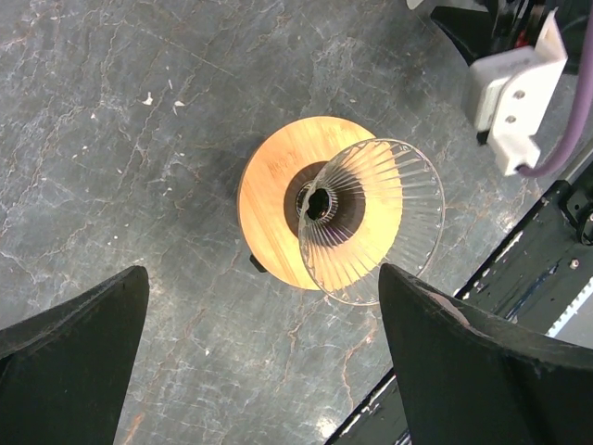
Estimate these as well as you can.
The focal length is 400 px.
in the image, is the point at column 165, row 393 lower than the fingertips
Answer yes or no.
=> Yes.
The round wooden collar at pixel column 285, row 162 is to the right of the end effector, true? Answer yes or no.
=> yes
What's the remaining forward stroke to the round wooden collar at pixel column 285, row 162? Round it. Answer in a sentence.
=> Projected onto the approach axis, the distance from the fingertips to the round wooden collar at pixel column 285, row 162 comes to 0.12 metres.
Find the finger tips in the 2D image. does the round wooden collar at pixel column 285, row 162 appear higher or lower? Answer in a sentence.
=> The round wooden collar at pixel column 285, row 162 is higher in the 2D image.
